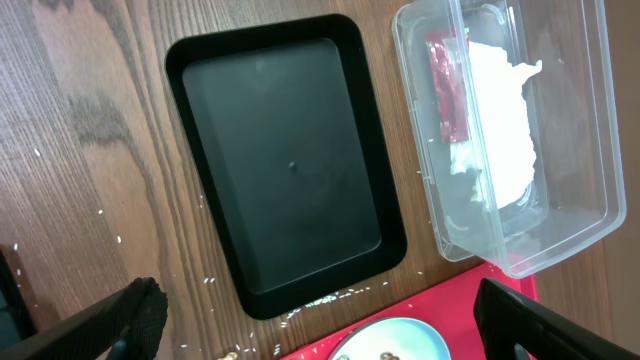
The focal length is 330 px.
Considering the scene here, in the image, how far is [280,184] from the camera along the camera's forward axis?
35.2cm

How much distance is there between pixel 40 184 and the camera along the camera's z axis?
0.284 m

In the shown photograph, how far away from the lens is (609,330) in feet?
1.793

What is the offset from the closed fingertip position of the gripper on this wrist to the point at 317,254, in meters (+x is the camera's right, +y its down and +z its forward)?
(-0.002, 0.050, 0.276)

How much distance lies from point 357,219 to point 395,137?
109 millimetres

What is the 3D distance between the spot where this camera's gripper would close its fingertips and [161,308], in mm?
46

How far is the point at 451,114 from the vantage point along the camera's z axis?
0.393 meters

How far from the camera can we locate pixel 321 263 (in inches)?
14.71

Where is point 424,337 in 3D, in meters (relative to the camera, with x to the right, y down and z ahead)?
(0.133, 0.200, 0.413)

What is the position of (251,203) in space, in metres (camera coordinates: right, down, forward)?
(-0.073, 0.024, 0.344)

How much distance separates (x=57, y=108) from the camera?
0.284m

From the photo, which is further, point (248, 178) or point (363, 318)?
point (363, 318)

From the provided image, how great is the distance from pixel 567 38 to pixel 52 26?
20.75 inches

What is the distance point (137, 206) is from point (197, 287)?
0.331 feet

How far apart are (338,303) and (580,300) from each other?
425 mm

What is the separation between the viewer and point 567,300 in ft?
1.671

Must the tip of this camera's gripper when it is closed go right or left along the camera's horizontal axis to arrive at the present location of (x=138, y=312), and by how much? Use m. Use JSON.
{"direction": "left", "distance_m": 0.046}

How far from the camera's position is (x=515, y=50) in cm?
42.0

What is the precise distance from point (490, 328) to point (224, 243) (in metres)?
0.285

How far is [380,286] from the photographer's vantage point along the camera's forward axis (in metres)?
0.399

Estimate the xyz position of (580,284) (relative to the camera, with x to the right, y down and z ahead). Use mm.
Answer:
(419, 167, 517)

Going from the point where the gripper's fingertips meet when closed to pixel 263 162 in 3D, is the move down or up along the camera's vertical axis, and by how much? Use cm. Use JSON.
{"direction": "up", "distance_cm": 5.3}

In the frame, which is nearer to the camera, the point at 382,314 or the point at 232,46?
the point at 232,46

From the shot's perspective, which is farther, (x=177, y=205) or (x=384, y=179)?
(x=384, y=179)

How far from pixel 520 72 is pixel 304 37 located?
28.5cm
